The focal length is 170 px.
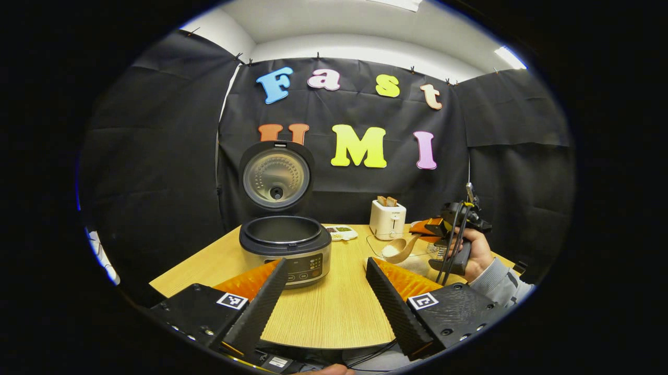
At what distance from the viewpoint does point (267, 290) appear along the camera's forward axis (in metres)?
0.090

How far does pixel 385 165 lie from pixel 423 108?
545 mm

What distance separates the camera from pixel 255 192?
0.460 m

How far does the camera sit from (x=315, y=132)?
0.927m

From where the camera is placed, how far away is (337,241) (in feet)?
2.062

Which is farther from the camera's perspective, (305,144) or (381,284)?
(305,144)

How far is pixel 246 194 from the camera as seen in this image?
17.10 inches

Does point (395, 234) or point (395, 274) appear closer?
point (395, 274)

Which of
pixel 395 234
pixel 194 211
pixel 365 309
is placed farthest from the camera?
pixel 194 211

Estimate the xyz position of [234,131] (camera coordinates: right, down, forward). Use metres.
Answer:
(-0.624, -0.412, 0.863)

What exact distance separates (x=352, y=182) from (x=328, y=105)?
0.565 meters

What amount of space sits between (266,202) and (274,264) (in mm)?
373

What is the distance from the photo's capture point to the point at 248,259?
30.2 centimetres

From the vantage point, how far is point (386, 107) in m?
0.913

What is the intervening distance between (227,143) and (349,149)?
769mm

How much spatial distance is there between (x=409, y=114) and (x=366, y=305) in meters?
1.127

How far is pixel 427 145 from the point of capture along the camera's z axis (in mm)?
893

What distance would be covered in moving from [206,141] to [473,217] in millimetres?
1224

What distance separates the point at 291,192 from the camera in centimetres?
50.9

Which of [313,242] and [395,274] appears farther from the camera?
[313,242]

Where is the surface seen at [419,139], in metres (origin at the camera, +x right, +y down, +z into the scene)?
(0.538, -0.346, 0.898)

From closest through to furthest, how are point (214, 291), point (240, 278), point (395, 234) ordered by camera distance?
point (214, 291) < point (240, 278) < point (395, 234)

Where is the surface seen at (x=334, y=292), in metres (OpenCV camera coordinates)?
(0.002, 0.278, 0.320)
